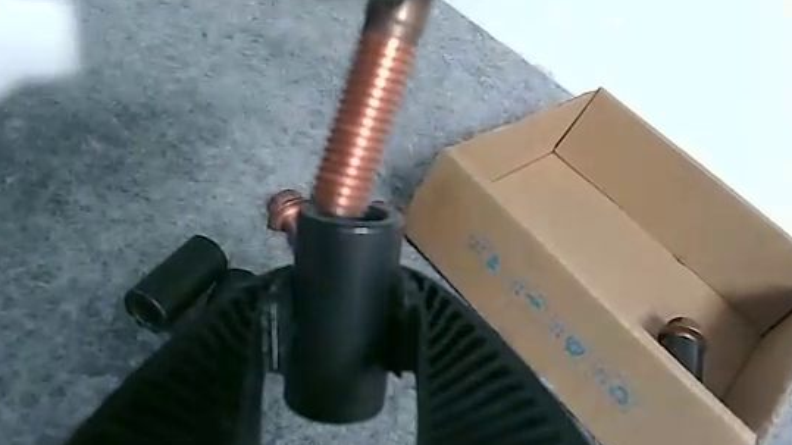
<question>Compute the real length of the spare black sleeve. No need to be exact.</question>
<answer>0.04m.</answer>
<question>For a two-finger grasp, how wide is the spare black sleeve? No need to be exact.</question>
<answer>0.02m.</answer>
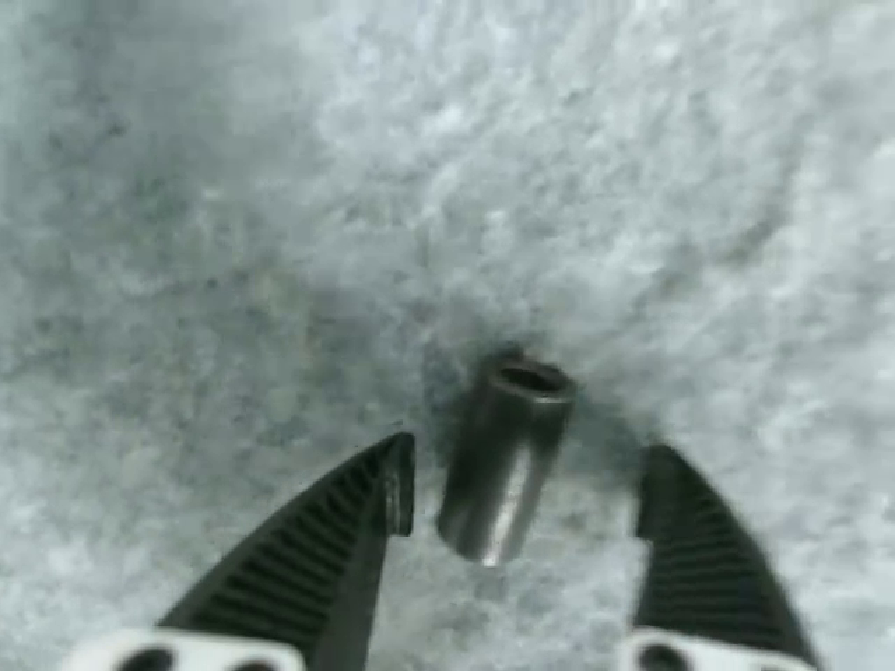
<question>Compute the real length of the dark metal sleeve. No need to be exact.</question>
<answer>0.04m.</answer>
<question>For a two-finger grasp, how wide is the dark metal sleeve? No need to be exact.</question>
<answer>0.02m.</answer>
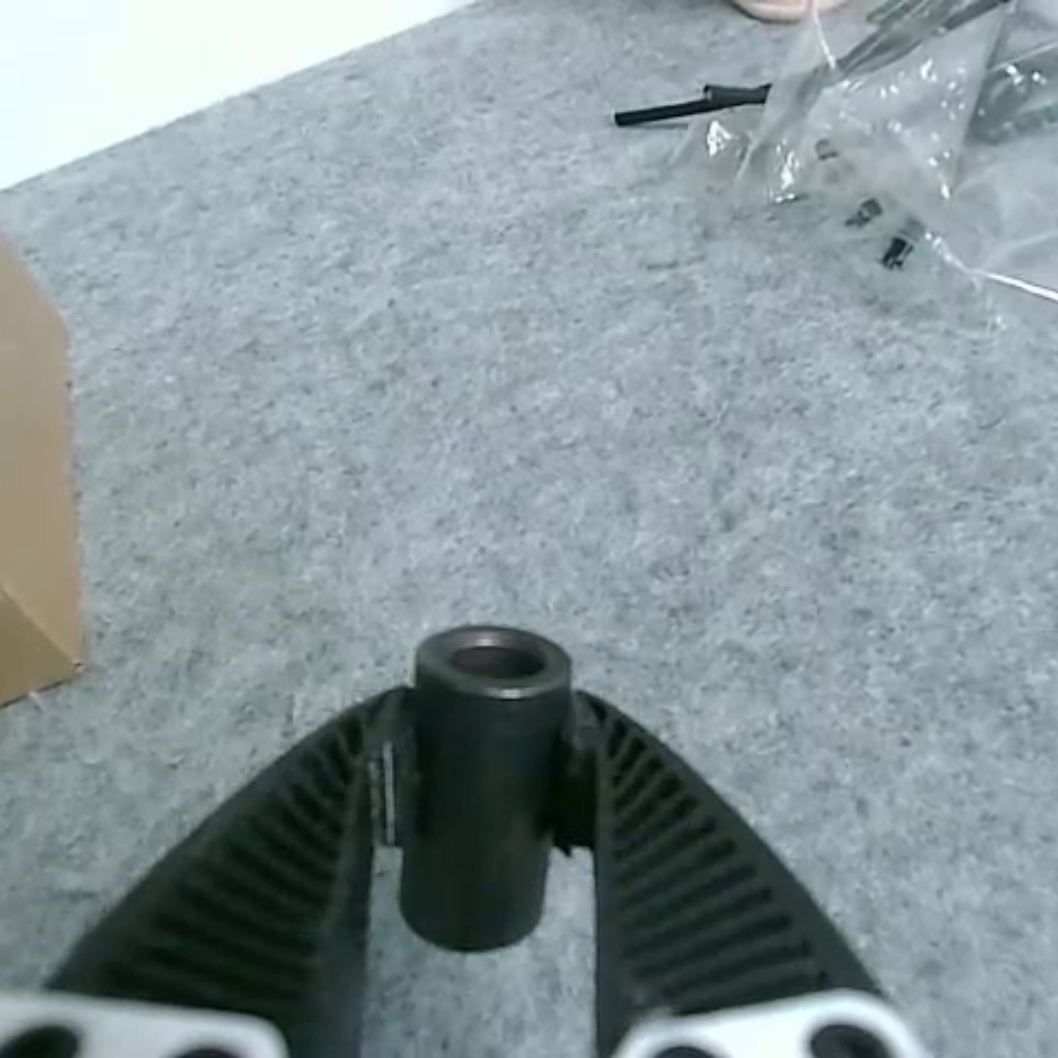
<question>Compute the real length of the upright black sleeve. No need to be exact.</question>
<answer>0.04m.</answer>
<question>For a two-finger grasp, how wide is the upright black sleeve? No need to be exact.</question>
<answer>0.02m.</answer>
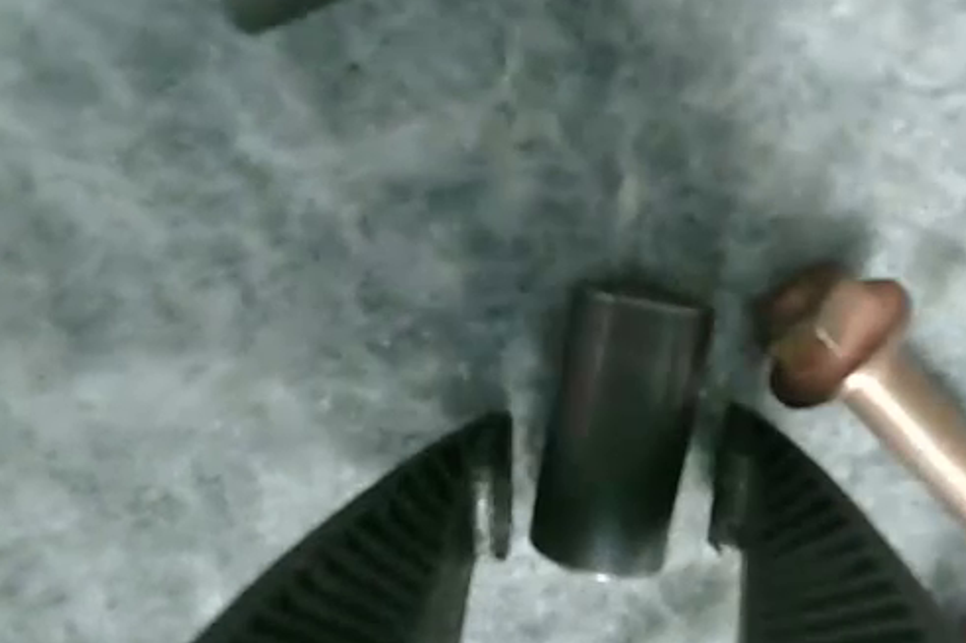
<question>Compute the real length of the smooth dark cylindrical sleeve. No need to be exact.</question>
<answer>0.04m.</answer>
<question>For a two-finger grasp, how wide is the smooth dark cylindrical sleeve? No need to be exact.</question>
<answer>0.02m.</answer>
